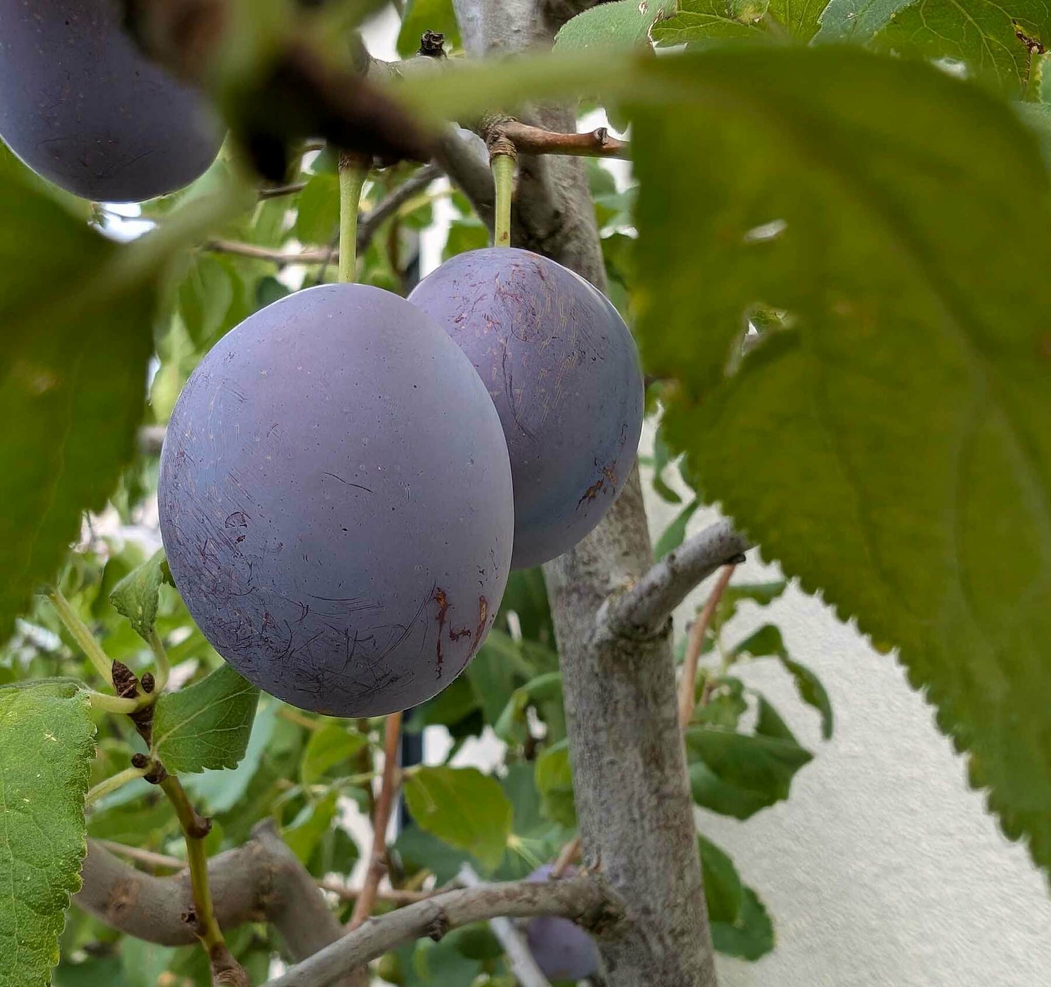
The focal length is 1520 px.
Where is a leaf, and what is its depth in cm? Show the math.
Position in the image: (740, 770)
Endpoints: (688, 766), (806, 763)
Span in the image = √((806 − 688)² + (766 − 763)²) = 118 px
Actual span ≈ 4.0 cm
Depth = focal length × actual span ÷ span in the image = 1520 × 4.0 ÷ 118 = 51.5 cm
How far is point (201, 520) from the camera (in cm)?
30.4
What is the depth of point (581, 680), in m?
0.417
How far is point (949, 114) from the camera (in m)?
0.230
